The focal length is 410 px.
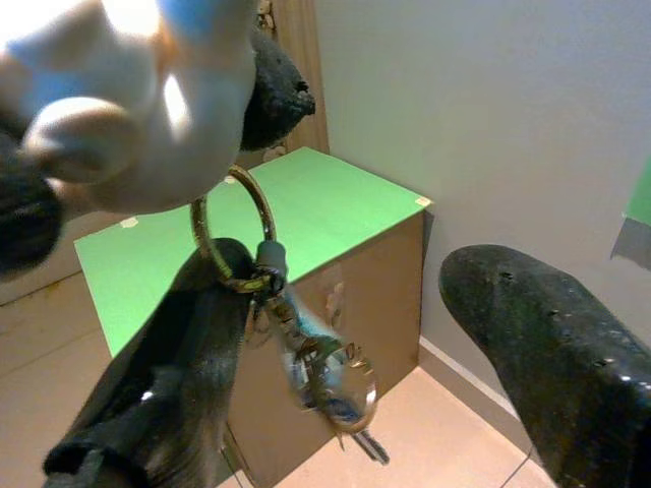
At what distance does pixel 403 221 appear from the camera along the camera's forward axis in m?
0.743

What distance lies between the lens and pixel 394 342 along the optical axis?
2.960ft

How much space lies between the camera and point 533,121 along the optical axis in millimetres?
565

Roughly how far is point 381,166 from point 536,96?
36.5 cm

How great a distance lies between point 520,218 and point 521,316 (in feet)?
2.096

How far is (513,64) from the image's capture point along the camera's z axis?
555 millimetres

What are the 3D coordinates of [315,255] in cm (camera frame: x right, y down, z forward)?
(-1.6, 2.8, 67.7)

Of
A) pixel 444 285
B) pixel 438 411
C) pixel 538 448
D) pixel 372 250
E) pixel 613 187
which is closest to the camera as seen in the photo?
pixel 538 448

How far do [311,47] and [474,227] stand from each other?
67.8 centimetres

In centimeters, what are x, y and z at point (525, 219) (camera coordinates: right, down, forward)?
(31.5, -3.1, 63.9)

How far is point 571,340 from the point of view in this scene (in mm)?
62

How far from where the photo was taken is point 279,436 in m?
0.804

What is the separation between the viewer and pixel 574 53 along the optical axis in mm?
489

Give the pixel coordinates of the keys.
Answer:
(326, 377)

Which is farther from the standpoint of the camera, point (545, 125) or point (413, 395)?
point (413, 395)

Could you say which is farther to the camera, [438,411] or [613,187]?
[438,411]

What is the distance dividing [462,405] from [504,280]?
0.983 meters

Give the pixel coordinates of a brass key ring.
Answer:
(228, 229)

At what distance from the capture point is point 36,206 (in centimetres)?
8.7
